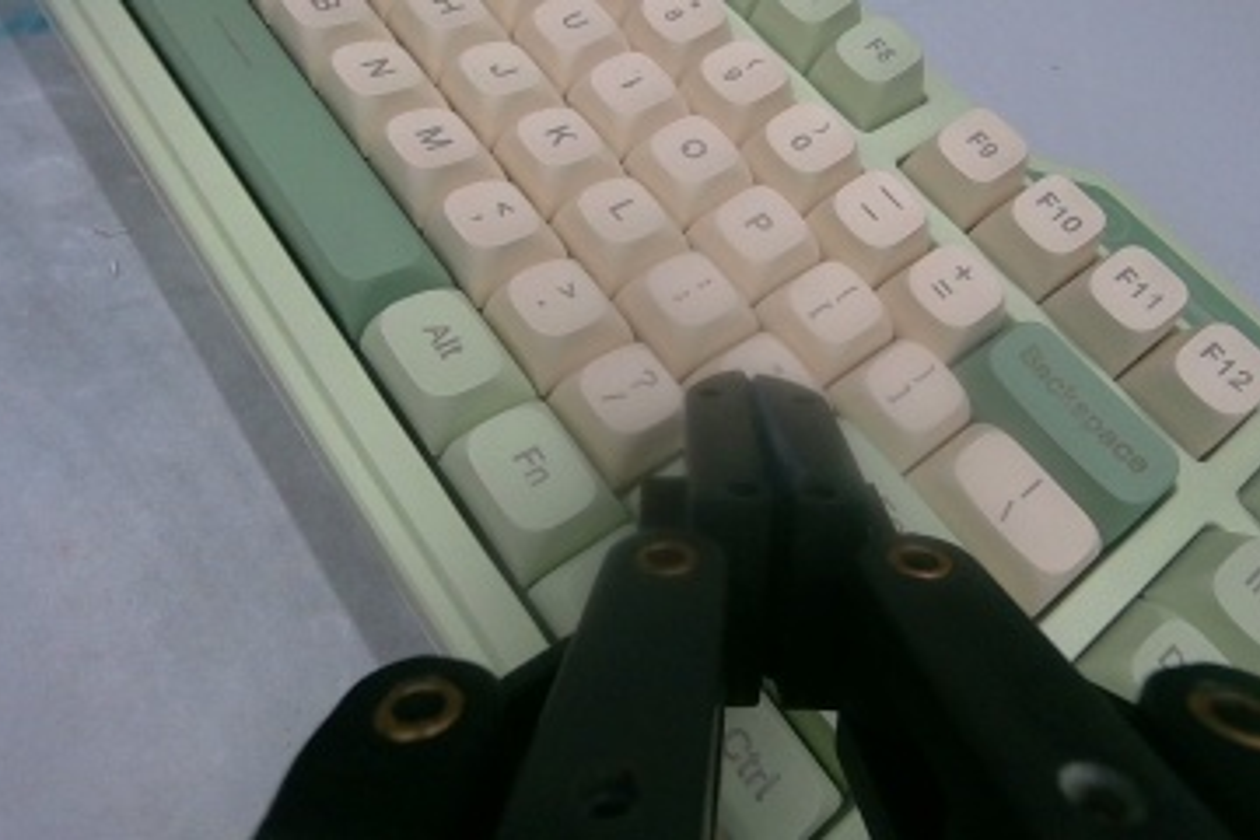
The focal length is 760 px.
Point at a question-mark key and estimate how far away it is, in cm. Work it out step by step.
Position in the image: (621, 400)
Endpoints: (590, 364), (663, 458)
Apparent size = sqrt((663 - 590)^2 + (458 - 364)^2) = 119 px
Physical size: about 1.7 cm
Depth = focal length * physical size / apparent size = 760 * 1.7 / 119 = 10.9 cm
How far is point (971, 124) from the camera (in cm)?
14.3
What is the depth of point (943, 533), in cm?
11.0
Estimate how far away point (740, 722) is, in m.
0.079
